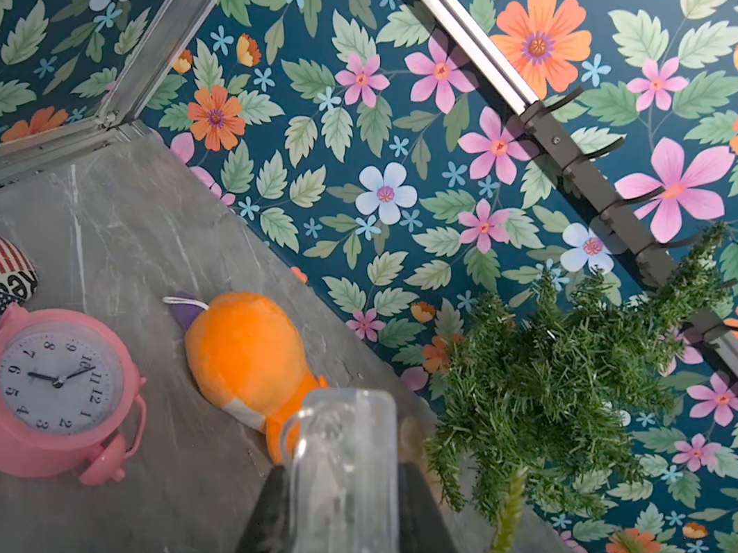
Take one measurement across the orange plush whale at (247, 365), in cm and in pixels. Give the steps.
Real size ≈ 9.9 cm
Edges: (201, 391), (300, 337)
Apparent size = √((300 − 201)² + (391 − 337)²) = 113 px
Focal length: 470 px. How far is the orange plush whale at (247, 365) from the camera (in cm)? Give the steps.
Depth = focal length × real size ÷ apparent size = 470 × 9.9 ÷ 113 = 41.2 cm
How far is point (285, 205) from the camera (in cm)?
70.1
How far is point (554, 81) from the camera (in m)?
0.584
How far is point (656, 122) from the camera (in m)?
0.579
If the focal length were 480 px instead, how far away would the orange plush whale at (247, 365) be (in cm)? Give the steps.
Depth = focal length × real size ÷ apparent size = 480 × 9.9 ÷ 113 = 42.1 cm
